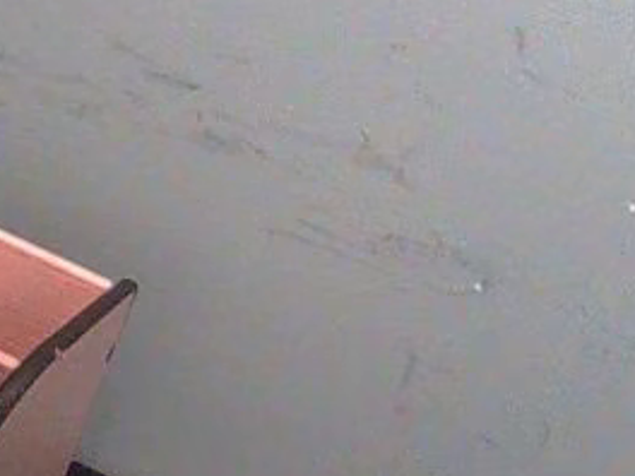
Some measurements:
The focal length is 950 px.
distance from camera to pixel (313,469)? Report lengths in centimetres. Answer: About 42.8 centimetres.
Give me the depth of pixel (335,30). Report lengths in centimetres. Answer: About 38.7 centimetres.
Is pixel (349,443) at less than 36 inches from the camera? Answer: Yes.
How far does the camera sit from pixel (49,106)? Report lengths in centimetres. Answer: About 40.6 centimetres.
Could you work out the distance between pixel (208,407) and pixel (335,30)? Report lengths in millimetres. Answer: About 171 millimetres.
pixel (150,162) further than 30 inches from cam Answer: No.
